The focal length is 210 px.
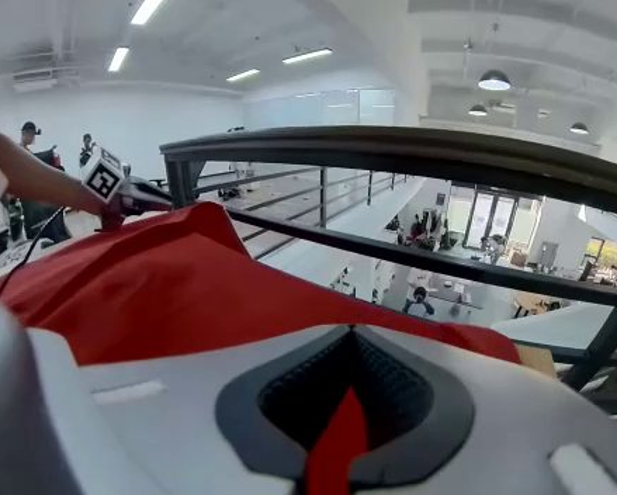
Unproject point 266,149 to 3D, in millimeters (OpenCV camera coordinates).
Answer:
(-104, -223, 467)

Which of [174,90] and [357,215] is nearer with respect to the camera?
[357,215]

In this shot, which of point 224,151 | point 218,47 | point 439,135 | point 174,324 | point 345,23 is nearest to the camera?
point 439,135

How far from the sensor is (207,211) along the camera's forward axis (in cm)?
69.4

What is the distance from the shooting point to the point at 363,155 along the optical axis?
0.341m

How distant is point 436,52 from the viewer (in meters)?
3.154

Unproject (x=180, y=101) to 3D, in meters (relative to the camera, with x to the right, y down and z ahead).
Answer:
(-3.765, -3.859, 4.880)

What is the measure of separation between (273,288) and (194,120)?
710.6 cm

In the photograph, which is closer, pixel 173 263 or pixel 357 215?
pixel 173 263

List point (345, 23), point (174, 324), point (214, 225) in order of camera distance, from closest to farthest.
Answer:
1. point (174, 324)
2. point (214, 225)
3. point (345, 23)

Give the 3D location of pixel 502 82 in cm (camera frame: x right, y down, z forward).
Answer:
(270.1, -236.6, 169.3)

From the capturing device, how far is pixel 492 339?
21.6 cm

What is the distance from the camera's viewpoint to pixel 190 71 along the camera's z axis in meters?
4.552

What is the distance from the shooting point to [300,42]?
12.648ft

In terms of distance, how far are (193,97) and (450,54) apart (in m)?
6.947

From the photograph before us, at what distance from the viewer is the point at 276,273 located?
41.4 centimetres

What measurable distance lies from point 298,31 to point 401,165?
18.350 ft

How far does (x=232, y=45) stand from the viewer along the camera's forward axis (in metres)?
4.098

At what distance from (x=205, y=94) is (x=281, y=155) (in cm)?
718.0

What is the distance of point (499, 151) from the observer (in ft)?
0.679

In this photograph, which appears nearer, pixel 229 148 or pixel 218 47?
pixel 229 148

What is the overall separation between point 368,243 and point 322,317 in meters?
0.196

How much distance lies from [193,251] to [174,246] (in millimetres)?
72
